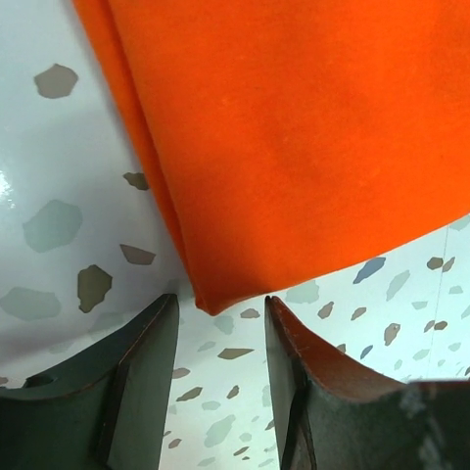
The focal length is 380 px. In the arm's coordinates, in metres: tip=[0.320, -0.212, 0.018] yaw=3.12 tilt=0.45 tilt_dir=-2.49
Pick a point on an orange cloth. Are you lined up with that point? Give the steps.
Orange cloth: pixel (309, 134)
Where the gripper would land: (220, 301)
Gap right in the picture: about 0.027 m
Gap up in the picture: about 0.066 m
Picture right, in the arm's axes = (cos(yaw), sin(yaw)) = (cos(3.12), sin(3.12)) = (-1.000, 0.022)
Picture up, in the arm's axes = (-sin(yaw), cos(yaw)) = (-0.022, -1.000)
Move = gap right * picture right + gap up * picture up = 0.027 * (-1.000, 0.022) + 0.066 * (-0.022, -1.000) = (-0.028, -0.065) m
New position = tip + move = (0.320, -0.212) + (-0.028, -0.065) = (0.292, -0.277) m
Distance to move = sqrt((-0.028)^2 + (-0.065)^2) = 0.071 m
Lined up (within 0.02 m)? 0.071 >= 0.02, so no
